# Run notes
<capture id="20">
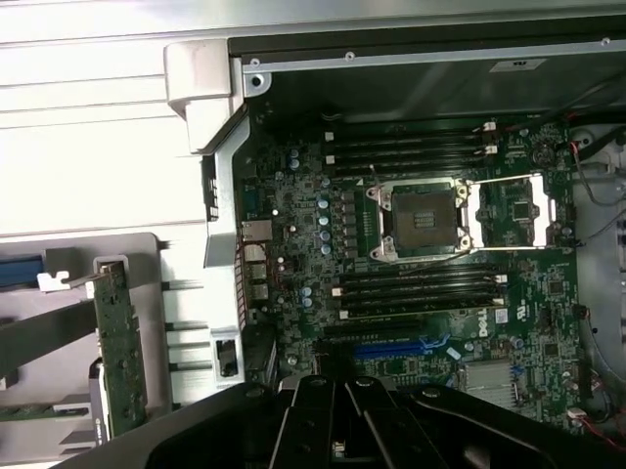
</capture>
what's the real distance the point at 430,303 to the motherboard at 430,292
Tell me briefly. My estimate is 10 millimetres.
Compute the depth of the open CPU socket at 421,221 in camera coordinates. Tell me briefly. Approximately 352 millimetres.
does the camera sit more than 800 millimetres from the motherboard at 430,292 No
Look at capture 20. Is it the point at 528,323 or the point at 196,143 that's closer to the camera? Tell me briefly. The point at 196,143, by the look of it.
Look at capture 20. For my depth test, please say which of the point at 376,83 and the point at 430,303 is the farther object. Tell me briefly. The point at 430,303 is deeper.
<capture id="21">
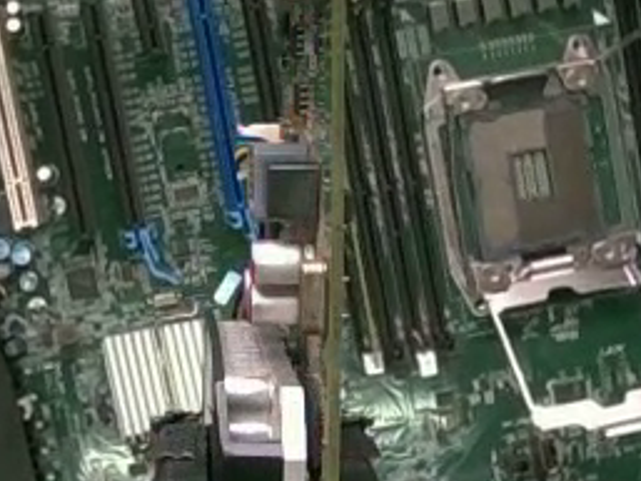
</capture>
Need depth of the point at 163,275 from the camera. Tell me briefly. It's roughly 377 millimetres from the lens.
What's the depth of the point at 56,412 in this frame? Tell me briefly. Close to 389 millimetres.
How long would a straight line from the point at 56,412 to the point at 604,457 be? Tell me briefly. Straight line: 223 millimetres.
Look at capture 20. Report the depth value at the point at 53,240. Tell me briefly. That's 364 millimetres.
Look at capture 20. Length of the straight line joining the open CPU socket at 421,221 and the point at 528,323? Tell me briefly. Looks like 141 millimetres.
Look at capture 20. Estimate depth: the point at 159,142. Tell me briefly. That's 366 millimetres.
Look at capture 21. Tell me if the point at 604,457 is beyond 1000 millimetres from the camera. No
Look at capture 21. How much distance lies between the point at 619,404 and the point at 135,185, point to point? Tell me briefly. About 193 millimetres apart.
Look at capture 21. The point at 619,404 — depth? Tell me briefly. Depth: 368 millimetres.
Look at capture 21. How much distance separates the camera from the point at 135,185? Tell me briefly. Maybe 374 millimetres.
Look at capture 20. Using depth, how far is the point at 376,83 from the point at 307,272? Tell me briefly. I get 172 millimetres.
